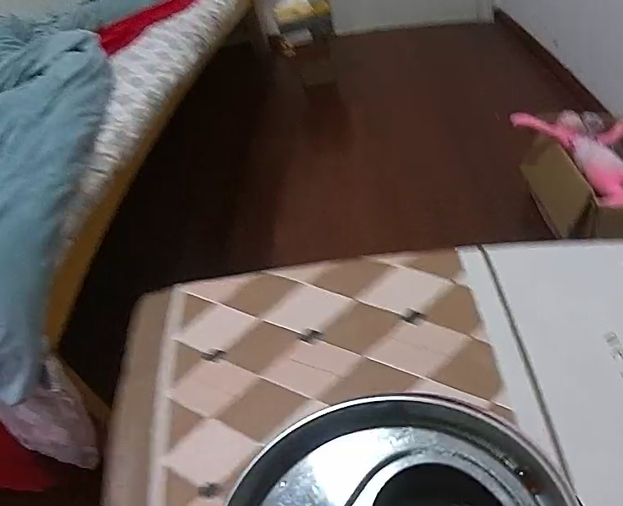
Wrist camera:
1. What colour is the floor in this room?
Dark reddish brown
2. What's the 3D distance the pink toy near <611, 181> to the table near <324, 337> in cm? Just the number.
78.1
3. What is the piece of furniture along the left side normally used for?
Sleeping or resting
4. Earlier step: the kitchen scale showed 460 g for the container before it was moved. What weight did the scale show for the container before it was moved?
The scale showed 460 g.
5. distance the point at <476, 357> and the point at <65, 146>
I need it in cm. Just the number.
65.6
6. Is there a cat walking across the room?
No, there is no cat in view.
